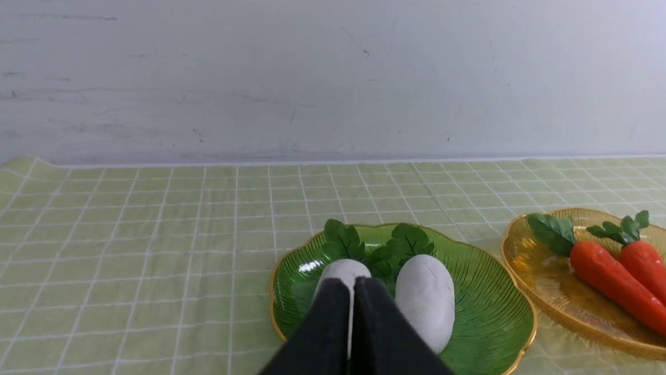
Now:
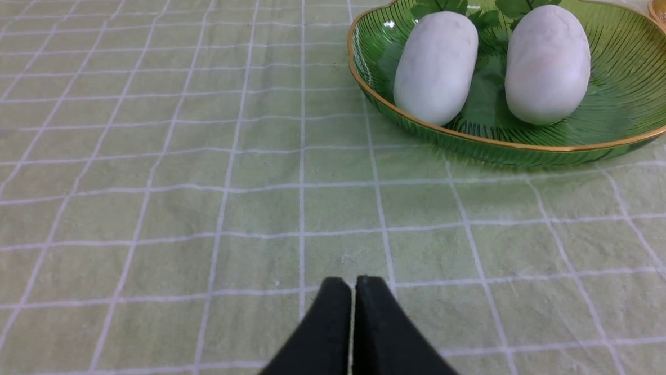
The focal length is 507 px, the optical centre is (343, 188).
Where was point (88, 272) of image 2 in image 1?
out of view
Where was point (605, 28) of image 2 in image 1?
[471, 263]
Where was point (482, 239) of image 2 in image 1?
out of view
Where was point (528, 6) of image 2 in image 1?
[411, 249]
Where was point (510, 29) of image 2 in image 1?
[398, 266]
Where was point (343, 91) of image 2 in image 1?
[265, 323]
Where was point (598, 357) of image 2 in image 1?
out of view
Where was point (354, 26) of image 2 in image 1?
[275, 271]
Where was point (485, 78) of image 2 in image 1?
hidden
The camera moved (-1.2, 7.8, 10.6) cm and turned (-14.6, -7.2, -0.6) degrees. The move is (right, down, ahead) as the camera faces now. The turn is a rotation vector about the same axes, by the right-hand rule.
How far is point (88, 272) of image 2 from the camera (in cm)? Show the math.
In image 1: out of view, so can't triangulate
Depth by eye ≈ 27.6 cm
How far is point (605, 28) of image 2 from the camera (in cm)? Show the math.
In image 1: (471, 263)
Lens distortion: small
Corrected for the turn = (471, 263) rotated by (14.6, 7.2, 0.6) degrees = (541, 135)
Parallax in y = 135 − 28 = 107 px
Pixels from centre = 135 − 188 = -53 px
Depth = (focal length × move down − pixels from centre × move ahead) ÷ parallax = (507 × 7.8 − (-53) × 10.6) ÷ 107 = (3954.6 − (-561.8)) ÷ 107 = 4516.4 ÷ 107 = 42.2 cm
